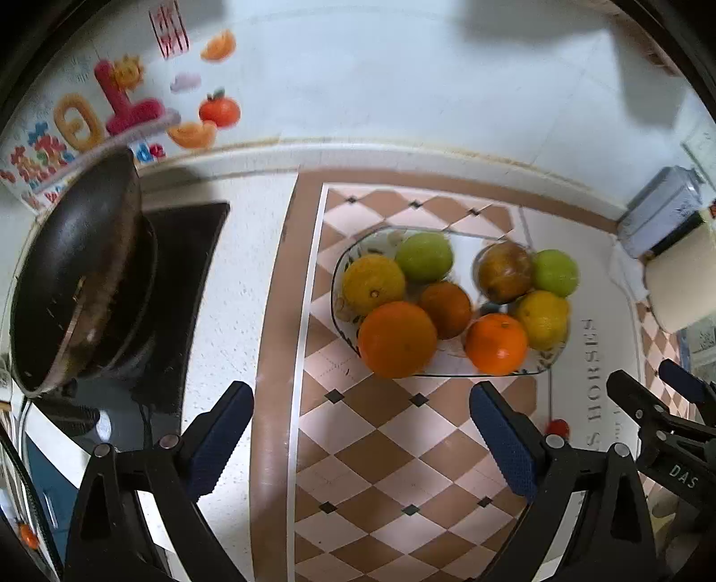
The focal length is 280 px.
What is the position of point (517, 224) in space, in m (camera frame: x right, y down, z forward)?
(0.223, -0.111, 0.330)

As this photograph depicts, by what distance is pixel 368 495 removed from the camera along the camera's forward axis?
220 millimetres

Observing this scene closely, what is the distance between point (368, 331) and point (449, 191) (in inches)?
9.90

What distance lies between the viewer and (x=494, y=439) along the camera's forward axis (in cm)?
8.5

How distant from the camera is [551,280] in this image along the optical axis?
0.235m

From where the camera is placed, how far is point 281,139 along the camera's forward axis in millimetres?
317

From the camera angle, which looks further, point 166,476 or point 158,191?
point 158,191

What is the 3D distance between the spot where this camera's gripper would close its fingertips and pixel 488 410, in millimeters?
64

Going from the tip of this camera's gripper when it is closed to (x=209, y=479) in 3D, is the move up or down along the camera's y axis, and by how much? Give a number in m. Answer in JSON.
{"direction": "down", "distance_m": 0.022}

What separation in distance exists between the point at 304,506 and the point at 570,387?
33.3cm

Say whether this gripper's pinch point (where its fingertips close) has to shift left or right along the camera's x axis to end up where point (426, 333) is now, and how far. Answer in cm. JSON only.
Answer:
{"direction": "right", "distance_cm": 5.3}

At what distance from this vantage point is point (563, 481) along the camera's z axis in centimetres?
4.5

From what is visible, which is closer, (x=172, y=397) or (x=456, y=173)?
(x=172, y=397)

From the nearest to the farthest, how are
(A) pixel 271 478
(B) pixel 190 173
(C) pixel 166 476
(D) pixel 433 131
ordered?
(C) pixel 166 476 < (A) pixel 271 478 < (D) pixel 433 131 < (B) pixel 190 173

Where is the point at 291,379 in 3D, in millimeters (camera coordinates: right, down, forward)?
(-67, 75, 260)

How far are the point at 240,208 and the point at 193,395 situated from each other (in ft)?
0.812

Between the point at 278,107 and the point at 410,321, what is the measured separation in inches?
11.75

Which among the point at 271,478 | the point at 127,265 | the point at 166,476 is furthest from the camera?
the point at 271,478

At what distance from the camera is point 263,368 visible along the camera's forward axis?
26.3cm

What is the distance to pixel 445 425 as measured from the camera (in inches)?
9.64

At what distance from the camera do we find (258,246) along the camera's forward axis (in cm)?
31.3

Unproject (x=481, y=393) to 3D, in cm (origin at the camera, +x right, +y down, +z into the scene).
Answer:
(5.0, 3.7, 10.0)

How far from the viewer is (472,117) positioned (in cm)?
26.2

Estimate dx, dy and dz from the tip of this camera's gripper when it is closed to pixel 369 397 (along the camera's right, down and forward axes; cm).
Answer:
(1.1, 5.6, 12.5)

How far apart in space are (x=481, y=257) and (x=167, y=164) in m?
0.481

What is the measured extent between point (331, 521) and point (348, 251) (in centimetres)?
27.9

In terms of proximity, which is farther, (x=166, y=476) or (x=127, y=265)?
(x=127, y=265)
